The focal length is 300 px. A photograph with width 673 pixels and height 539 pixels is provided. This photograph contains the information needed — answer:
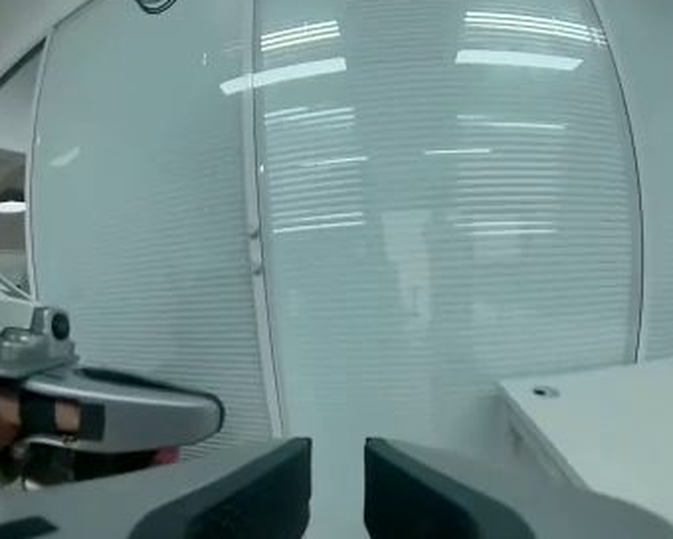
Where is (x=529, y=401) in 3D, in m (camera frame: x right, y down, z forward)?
(0.435, 0.289, 0.556)

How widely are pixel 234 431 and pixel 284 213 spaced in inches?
27.65

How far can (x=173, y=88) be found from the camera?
84.0 centimetres

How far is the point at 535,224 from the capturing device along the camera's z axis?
695mm

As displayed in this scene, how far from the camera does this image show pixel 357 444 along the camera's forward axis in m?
0.794

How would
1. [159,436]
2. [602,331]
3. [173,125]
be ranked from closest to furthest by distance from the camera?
[159,436]
[602,331]
[173,125]

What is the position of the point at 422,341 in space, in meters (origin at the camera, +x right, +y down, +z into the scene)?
(0.231, 0.192, 0.761)

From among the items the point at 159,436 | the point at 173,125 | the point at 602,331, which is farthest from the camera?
the point at 173,125

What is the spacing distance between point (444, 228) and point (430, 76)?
0.424 metres

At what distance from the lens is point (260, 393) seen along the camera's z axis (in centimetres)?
83.9

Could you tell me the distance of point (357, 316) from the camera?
0.790 m

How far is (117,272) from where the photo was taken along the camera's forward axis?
90.8 centimetres

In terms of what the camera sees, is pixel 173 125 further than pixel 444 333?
Yes

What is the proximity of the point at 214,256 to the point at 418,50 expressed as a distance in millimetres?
824

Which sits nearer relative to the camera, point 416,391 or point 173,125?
point 416,391

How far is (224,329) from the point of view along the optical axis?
0.849m

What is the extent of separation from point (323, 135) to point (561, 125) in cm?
65.6

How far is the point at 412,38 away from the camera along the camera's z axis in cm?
72.8

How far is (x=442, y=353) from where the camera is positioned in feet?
2.465

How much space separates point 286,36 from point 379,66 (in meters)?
0.302

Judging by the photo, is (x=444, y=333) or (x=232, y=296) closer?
(x=444, y=333)

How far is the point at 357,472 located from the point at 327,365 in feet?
1.199

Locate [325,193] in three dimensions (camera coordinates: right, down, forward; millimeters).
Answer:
(-29, -204, 789)
